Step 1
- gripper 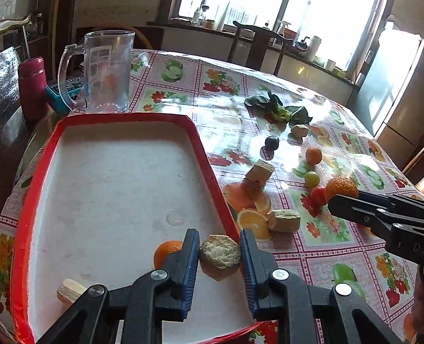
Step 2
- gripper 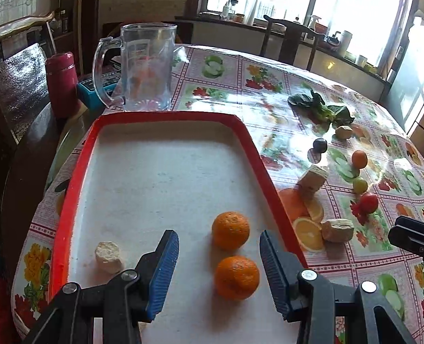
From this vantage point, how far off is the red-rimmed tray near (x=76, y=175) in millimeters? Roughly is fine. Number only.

186

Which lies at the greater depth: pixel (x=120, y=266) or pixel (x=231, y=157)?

pixel (x=231, y=157)

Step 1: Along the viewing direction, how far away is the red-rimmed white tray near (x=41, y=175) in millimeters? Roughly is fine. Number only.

183

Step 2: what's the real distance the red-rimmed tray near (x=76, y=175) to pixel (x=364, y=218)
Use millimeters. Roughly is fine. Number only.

367

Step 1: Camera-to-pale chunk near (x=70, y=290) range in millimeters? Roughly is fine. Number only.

112

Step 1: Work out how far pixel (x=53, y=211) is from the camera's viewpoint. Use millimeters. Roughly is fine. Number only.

177

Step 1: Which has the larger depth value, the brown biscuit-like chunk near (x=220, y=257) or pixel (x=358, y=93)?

pixel (x=358, y=93)

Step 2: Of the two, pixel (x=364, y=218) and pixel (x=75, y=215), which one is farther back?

pixel (x=364, y=218)

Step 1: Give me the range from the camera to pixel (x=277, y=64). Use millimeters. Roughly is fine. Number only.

1389

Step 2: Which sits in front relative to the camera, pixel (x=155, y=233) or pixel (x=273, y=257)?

pixel (x=273, y=257)

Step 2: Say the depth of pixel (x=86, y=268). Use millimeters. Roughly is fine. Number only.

147

